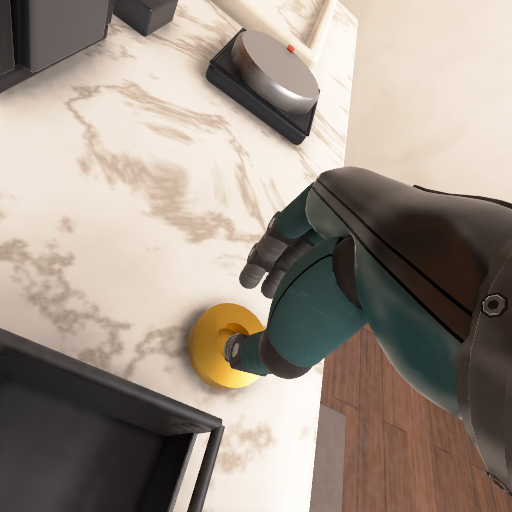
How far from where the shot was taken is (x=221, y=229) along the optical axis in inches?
12.55

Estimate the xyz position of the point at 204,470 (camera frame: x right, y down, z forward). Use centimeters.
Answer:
(-2.3, 9.5, 13.6)

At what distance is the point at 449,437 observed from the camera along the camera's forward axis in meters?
1.664

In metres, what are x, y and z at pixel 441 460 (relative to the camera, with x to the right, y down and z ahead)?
(0.938, 1.034, 1.554)

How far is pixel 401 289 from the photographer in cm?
6.4

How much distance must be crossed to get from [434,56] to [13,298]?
1.798 m

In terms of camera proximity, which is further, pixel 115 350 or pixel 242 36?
pixel 242 36

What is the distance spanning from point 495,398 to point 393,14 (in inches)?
68.87

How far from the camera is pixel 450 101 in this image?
1.509 meters

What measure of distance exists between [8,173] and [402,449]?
180.2 centimetres

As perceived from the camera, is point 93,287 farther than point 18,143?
No

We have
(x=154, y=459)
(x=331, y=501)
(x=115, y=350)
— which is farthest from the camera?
(x=331, y=501)

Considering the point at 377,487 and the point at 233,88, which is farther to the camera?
the point at 377,487

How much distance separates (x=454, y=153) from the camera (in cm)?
168.7

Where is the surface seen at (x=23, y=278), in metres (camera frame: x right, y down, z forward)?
(-0.157, 0.015, 0.207)

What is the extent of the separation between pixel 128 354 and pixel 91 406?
0.134 ft

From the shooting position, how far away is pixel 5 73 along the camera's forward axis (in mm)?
253

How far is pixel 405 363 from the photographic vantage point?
67 mm

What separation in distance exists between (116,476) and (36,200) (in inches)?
7.89

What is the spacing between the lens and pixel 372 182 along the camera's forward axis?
0.330ft

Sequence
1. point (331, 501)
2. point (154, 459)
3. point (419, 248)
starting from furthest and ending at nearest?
point (331, 501) → point (154, 459) → point (419, 248)

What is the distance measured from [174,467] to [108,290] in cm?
13.0

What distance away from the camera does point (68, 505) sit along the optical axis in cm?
16.5
